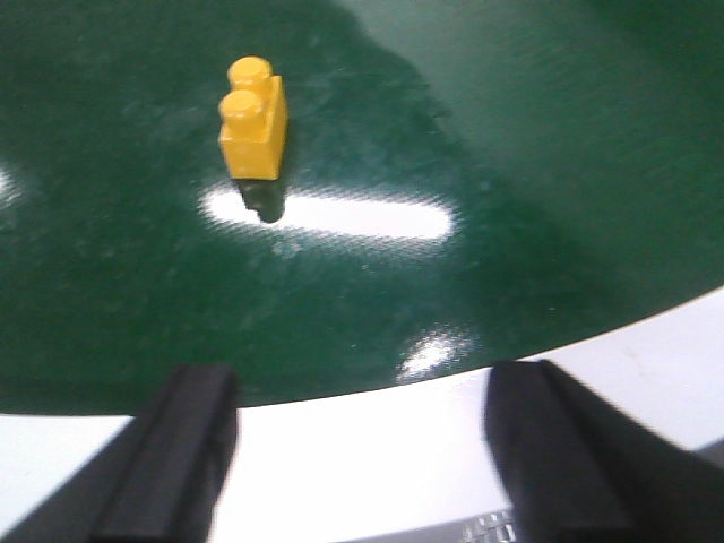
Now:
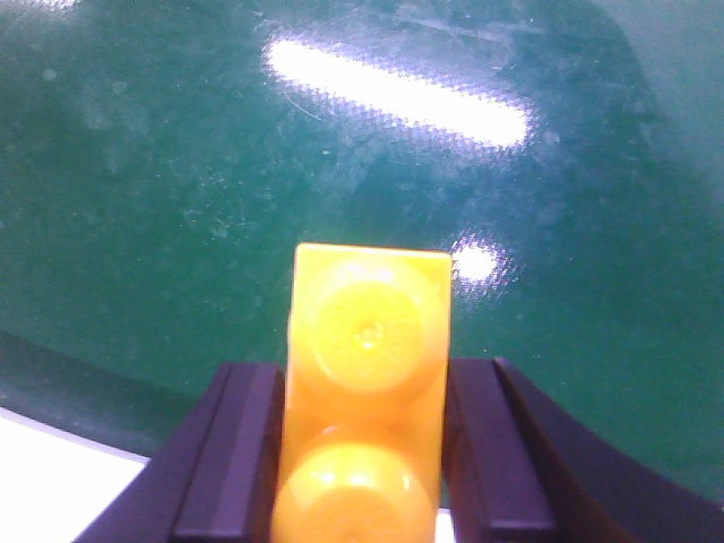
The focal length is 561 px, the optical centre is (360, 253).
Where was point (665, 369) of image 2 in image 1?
[489, 271]
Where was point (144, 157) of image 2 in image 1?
[30, 203]
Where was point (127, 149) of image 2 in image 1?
[15, 200]
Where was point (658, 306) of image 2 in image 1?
[475, 227]
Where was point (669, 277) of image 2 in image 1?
[479, 206]
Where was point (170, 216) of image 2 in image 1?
[56, 242]
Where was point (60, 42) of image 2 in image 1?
out of view
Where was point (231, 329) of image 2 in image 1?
[117, 316]
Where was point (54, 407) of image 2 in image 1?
out of view
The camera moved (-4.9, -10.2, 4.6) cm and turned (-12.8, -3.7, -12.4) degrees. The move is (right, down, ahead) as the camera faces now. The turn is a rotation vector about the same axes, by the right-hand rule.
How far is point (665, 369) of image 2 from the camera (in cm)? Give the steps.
In image 1: (489, 271)
Lens distortion: small
Corrected for the turn = (489, 271) rotated by (12.8, 3.7, 12.4) degrees = (536, 177)
Disparity in y = 177 - 369 = -192 px
Pixels from centre = 177 - 253 = -76 px
Depth = (focal length * move down - pixels from centre * move ahead) / disparity = (561 * (-10.2) - (-76) * 4.6) / (-192) = (-5722.2 - (-349.6)) / (-192) = -5372.6 / (-192) = 28.0 cm
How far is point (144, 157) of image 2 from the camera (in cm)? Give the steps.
In image 1: (30, 203)
Lens distortion: small
Corrected for the turn = (30, 203) rotated by (12.8, 3.7, 12.4) degrees = (91, 8)
Disparity in y = 8 - 157 = -149 px
Pixels from centre = 8 - 253 = -245 px
Depth = (focal length * move down - pixels from centre * move ahead) / disparity = (561 * (-10.2) - (-245) * 4.6) / (-149) = (-5722.2 - (-1127)) / (-149) = -4595.2 / (-149) = 30.8 cm
